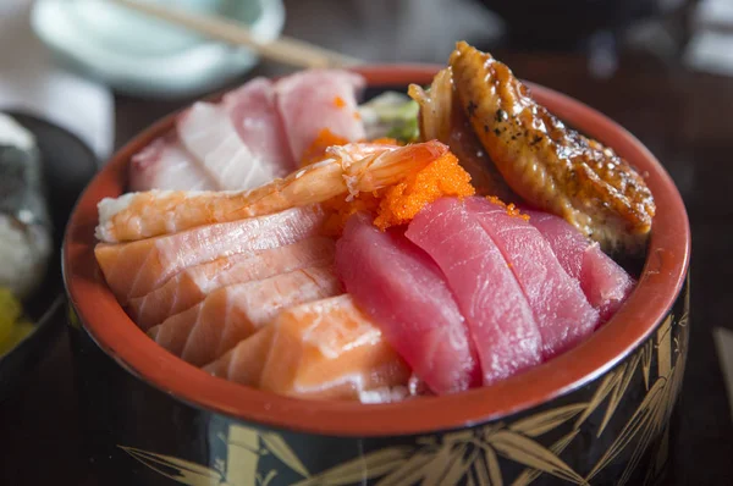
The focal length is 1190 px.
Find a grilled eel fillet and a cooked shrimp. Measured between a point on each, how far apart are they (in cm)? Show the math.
Grilled eel fillet: pixel (552, 156), depth: about 29.3 cm
Cooked shrimp: pixel (268, 197), depth: about 28.8 cm
Gap across the image: about 7.0 cm
Depth gap = 29.3 - 28.8 = 0.5 cm
Straight-line distance = sqrt(gap across the image^2 + depth gap^2) = sqrt(7.0^2 + 0.5^2) = 7.0 cm
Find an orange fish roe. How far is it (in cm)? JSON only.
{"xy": [402, 197], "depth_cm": 28.0}
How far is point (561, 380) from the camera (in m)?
0.253
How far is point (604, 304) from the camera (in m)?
0.278
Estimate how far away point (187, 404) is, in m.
0.255
